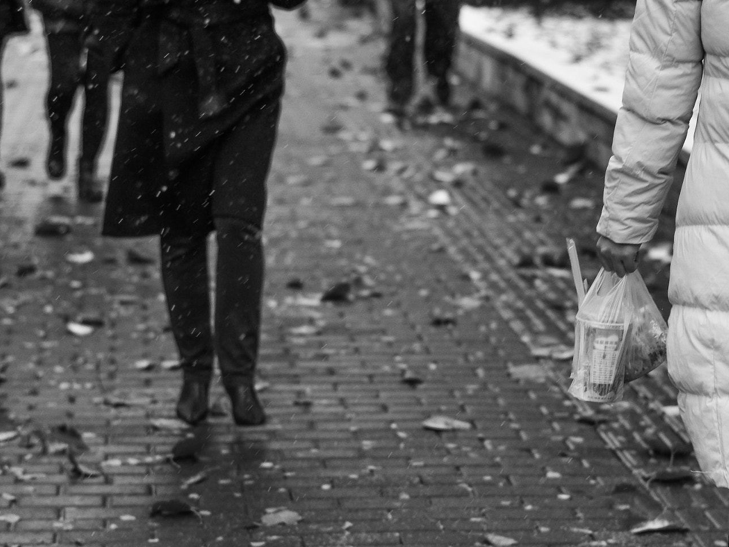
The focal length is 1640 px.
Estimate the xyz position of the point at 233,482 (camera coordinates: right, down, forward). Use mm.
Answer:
(-421, 672, 5283)

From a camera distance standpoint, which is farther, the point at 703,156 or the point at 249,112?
the point at 249,112

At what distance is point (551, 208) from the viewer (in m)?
9.54

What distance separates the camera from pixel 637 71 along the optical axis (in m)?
3.36

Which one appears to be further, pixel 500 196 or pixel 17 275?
pixel 500 196

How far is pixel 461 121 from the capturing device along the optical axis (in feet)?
40.6

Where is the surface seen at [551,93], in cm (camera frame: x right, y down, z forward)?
(130, -125, 1136)

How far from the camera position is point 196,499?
16.8 ft

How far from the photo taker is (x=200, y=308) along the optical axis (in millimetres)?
5838

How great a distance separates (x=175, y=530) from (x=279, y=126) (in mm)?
7580

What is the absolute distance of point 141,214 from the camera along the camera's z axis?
5721mm

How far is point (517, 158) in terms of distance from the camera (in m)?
11.0

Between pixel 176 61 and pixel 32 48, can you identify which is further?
pixel 32 48

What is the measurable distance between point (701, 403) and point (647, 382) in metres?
3.14

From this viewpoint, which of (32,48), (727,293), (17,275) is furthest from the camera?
(32,48)

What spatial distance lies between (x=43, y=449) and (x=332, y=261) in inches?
119

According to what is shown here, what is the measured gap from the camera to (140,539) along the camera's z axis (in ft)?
15.7

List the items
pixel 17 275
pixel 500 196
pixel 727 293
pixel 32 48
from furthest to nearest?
1. pixel 32 48
2. pixel 500 196
3. pixel 17 275
4. pixel 727 293

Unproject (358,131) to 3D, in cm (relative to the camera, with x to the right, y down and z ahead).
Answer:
(-4, -103, 1195)

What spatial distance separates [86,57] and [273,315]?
278 centimetres

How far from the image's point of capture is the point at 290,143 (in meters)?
11.5

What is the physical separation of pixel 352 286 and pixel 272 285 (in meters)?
0.39

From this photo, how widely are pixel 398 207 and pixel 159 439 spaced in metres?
4.11
